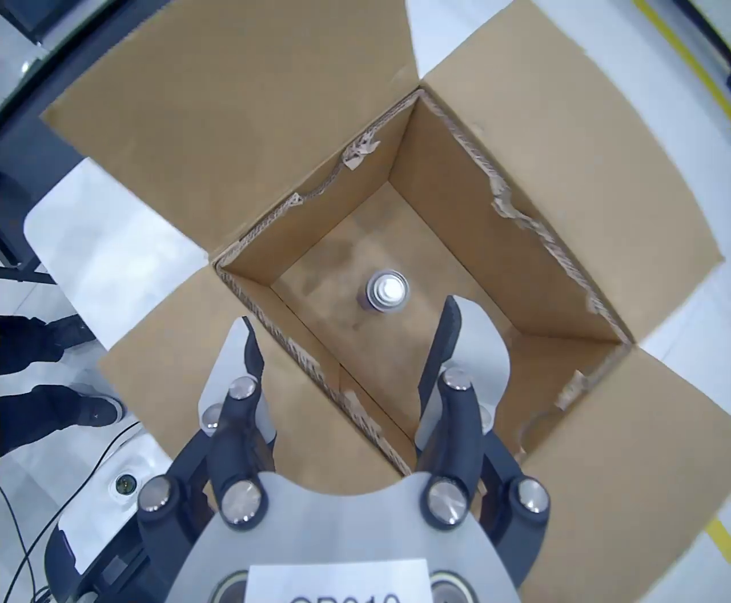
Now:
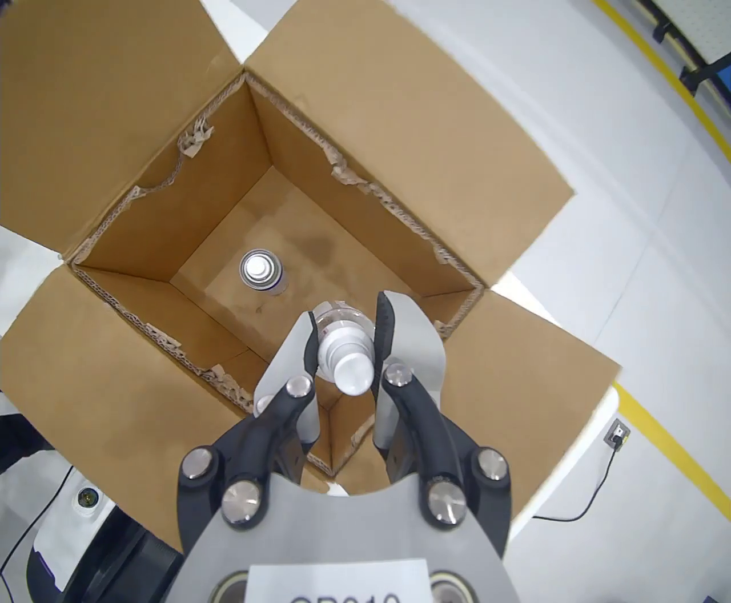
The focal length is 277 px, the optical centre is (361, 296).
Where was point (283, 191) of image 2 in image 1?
[394, 208]
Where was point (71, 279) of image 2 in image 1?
[216, 280]
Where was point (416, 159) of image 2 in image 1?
[585, 203]
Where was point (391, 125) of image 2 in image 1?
[565, 164]
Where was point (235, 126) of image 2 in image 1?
[385, 141]
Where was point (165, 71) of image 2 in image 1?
[362, 77]
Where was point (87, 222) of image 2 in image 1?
[242, 224]
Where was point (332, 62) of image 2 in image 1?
[512, 91]
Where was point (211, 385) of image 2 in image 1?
[347, 413]
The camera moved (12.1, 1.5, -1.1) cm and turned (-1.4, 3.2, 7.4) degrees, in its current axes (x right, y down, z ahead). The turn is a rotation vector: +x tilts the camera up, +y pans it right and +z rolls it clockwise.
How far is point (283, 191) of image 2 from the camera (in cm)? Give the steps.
Same point in image 1: (394, 208)
Lens distortion: small
Corrected for the turn = (394, 208) rotated by (1.4, -3.2, -7.4) degrees = (367, 198)
Parallax in x = 367 − 283 = 84 px
Pixels from centre = 367 − 361 = 6 px
Depth = (focal length × move right − pixels from centre × move ahead) / parallax = (277 × 12.1 − 6 × (-1.1)) / 84 = (3351.7 − (-6.6)) / 84 = 3358.3 / 84 = 40.0 cm
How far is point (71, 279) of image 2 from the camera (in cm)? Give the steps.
Same point in image 1: (216, 280)
Lens distortion: too large to triangulate
Depth by eye ≈ 22.0 cm
